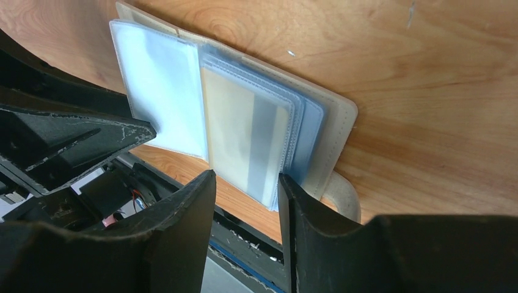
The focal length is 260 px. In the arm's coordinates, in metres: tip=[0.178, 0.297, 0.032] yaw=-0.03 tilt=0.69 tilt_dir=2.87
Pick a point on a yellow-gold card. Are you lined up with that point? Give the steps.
Yellow-gold card: pixel (235, 122)
Spot straight below the gripper: (257, 166)
Offset right in the picture ≈ -0.015 m
Offset up in the picture ≈ 0.026 m
Picture right, in the arm's axes = (cos(yaw), sin(yaw)) = (cos(-0.03), sin(-0.03)) = (1.000, -0.030)
Picture up, in the arm's axes = (-sin(yaw), cos(yaw)) = (0.030, 1.000)
Move = offset right × picture right + offset up × picture up = -0.015 × (1.000, -0.030) + 0.026 × (0.030, 1.000) = (-0.014, 0.026) m
Target = tip + move = (0.178, 0.297) + (-0.014, 0.026) = (0.164, 0.323) m
Distance to move = √((-0.014)² + 0.026²) = 0.030 m
Lined up (within 0.02 m)? 0.030 ≥ 0.02, so no
